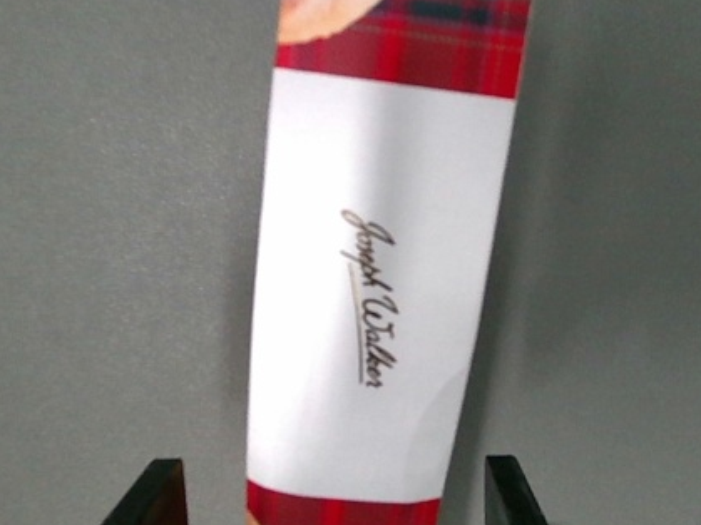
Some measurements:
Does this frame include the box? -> Yes.
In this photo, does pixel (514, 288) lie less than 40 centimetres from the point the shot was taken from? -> Yes.
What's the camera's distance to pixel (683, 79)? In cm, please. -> About 17.6 centimetres.
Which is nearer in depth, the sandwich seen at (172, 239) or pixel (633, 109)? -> No sandwich in view, so I can't say.
